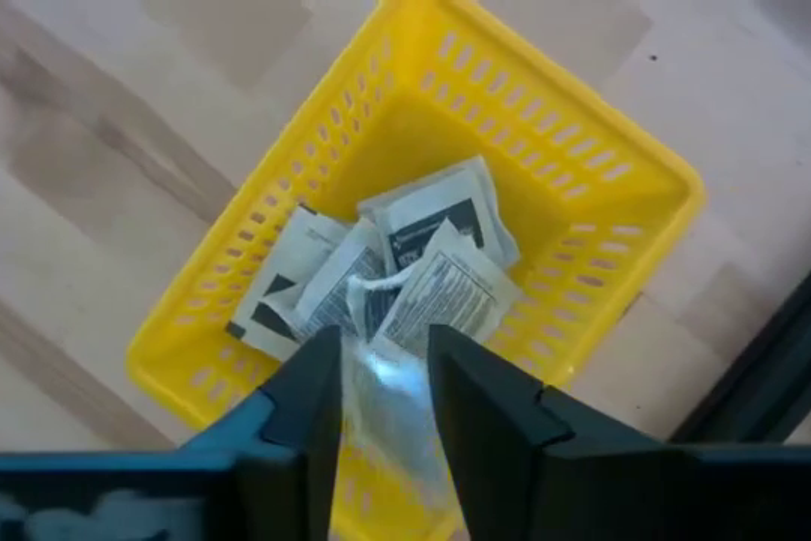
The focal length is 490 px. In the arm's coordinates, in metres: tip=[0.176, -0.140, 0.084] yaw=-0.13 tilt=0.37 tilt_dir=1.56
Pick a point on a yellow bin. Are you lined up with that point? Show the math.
Yellow bin: at (439, 90)
Where the gripper would land: (388, 322)
Error right in the picture ≈ 0.020 m
Error up in the picture ≈ 0.085 m
Picture right, in the arm's axes = (cos(yaw), sin(yaw)) = (cos(-0.13), sin(-0.13)) = (0.992, -0.130)
Picture up, in the arm's axes = (-sin(yaw), cos(yaw)) = (0.130, 0.992)
Move = error right * picture right + error up * picture up = 0.020 * (0.992, -0.130) + 0.085 * (0.130, 0.992) = (0.031, 0.082) m
New position = tip + move = (0.176, -0.140) + (0.031, 0.082) = (0.207, -0.058) m
Distance to move = sqrt(0.031^2 + 0.082^2) = 0.088 m
Lined up (within 0.02 m)? 0.088 >= 0.02, so no
